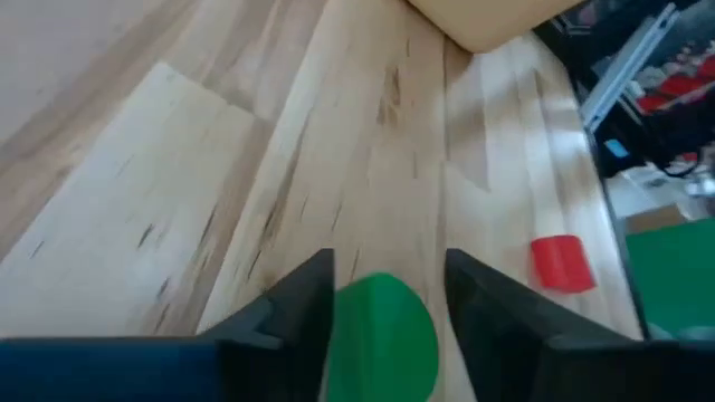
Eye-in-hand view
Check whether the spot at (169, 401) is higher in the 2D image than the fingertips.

No

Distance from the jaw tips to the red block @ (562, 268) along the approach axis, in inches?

About 3.4 inches

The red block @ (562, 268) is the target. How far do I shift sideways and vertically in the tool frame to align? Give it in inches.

Right 4.2 inches; down 2.0 inches

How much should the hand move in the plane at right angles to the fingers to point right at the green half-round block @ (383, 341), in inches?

Left 0.1 inches; down 0.4 inches

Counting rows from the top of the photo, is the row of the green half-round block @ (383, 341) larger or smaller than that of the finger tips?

Larger

